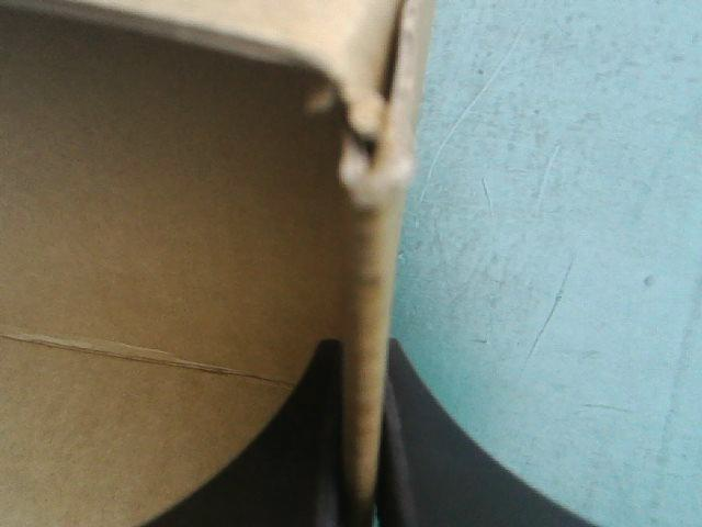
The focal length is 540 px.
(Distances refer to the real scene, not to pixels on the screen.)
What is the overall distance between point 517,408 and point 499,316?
37 millimetres

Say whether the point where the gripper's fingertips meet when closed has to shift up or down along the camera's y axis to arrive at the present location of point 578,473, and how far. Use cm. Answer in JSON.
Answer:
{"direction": "down", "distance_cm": 6.1}

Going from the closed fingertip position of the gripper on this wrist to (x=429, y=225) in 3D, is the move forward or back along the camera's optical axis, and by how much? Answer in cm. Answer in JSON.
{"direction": "forward", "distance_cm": 11.3}

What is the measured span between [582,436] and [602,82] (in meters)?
0.15

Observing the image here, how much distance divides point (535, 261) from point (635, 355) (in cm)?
5.3

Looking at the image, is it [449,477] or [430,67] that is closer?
[449,477]

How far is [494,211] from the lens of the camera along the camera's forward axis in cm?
23.4

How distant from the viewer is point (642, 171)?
233 millimetres

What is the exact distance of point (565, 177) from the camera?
0.770 feet

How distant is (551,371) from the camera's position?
22.3 centimetres

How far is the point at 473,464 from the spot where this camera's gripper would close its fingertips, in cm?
5.1

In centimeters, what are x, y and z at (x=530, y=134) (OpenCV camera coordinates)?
(7.9, -4.5, 23.9)

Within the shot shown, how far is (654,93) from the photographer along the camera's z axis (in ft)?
0.78

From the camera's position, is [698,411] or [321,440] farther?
[698,411]

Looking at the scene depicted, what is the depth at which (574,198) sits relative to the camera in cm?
23.3

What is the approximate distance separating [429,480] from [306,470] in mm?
16

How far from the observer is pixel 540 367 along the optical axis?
0.22 m

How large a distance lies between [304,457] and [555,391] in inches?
6.89

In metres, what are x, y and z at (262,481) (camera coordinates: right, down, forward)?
(-0.011, 0.031, 0.069)

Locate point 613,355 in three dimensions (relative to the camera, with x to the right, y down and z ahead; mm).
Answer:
(107, 48, 223)

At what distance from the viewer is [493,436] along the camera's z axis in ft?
0.72

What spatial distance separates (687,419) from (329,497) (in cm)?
20.7

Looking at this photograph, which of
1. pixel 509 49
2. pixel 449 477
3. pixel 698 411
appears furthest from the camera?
pixel 509 49

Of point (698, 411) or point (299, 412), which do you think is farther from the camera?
point (698, 411)

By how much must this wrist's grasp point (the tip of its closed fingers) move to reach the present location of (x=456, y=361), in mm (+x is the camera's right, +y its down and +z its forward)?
(43, 19, 104)

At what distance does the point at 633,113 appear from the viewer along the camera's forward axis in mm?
237

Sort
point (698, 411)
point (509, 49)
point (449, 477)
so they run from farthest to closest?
1. point (509, 49)
2. point (698, 411)
3. point (449, 477)
